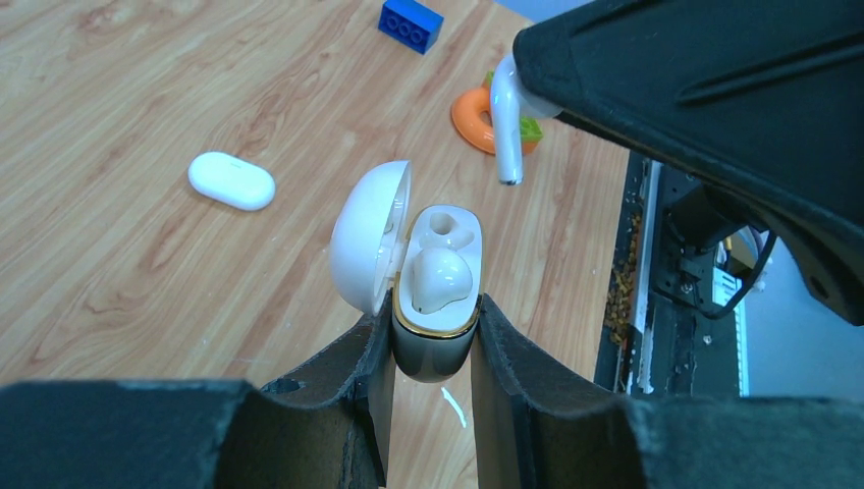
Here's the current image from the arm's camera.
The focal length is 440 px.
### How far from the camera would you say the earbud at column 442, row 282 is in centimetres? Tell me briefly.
11 centimeters or so.

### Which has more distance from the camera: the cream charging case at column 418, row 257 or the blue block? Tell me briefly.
The blue block sits farther back.

